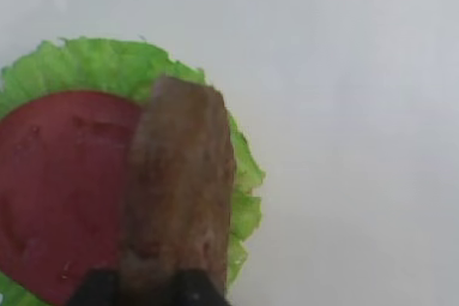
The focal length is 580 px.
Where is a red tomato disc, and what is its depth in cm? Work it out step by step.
Pixel: (52, 173)
Edge pixels: (35, 294), (66, 92)
Apparent size = √((66 − 35)² + (294 − 92)²) = 204 px
Real size ≈ 7.8 cm
Depth = focal length × real size / apparent size = 580 × 7.8 / 204 = 22.2 cm
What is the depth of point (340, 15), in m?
0.211
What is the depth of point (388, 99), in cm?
21.4
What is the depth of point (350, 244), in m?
0.225
